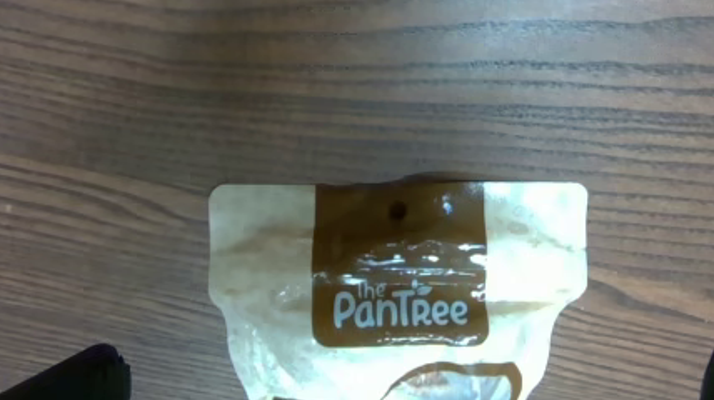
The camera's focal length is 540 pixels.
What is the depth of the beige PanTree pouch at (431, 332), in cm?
23.0
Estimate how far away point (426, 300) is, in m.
0.215
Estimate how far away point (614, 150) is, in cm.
22.2
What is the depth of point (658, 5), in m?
0.205
